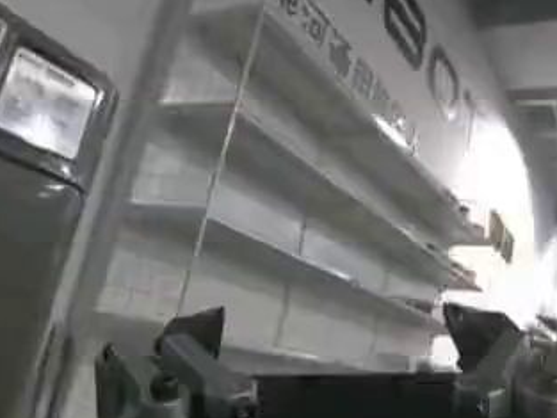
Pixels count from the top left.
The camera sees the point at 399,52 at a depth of 390 cm.
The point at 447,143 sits 481 cm from the camera.
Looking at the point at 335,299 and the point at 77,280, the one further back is the point at 335,299.
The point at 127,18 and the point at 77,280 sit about 86 cm from each other.
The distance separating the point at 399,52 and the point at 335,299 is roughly 179 cm.
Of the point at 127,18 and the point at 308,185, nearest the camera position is the point at 127,18.
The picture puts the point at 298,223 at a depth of 285 cm.
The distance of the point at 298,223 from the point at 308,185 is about 35 cm.
